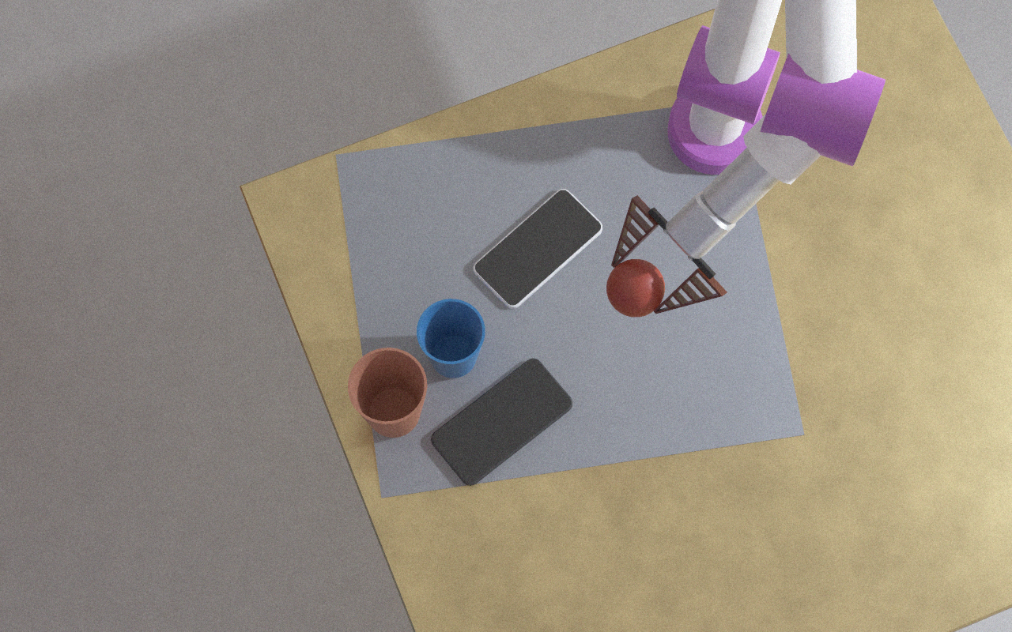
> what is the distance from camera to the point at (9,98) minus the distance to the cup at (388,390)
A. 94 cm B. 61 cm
A. 94 cm
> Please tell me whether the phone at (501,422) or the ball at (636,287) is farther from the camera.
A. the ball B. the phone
B. the phone
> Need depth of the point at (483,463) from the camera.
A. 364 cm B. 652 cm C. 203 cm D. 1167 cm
C. 203 cm
